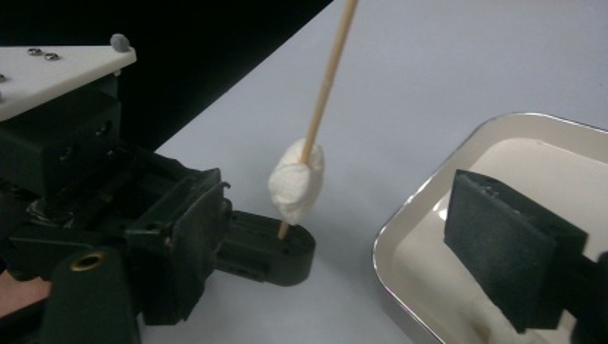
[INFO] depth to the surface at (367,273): 20.3 cm
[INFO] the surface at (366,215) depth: 22.8 cm
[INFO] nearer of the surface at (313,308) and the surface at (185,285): the surface at (185,285)
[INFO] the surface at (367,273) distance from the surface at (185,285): 15.5 cm
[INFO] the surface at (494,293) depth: 8.2 cm
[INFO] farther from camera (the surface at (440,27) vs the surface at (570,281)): the surface at (440,27)
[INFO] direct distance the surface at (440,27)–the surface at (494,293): 31.3 cm
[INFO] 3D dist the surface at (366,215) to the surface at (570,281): 16.2 cm
